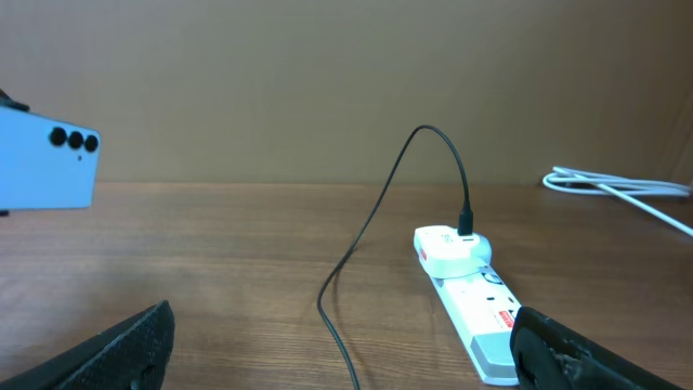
Query: Looking at the image, does the phone seen at x=49, y=147 sit to the right of the end effector?
Result: No
Query: if the hand moves 0.3 m straight ahead, does it still fall short of the phone seen at x=49, y=147
Result: No
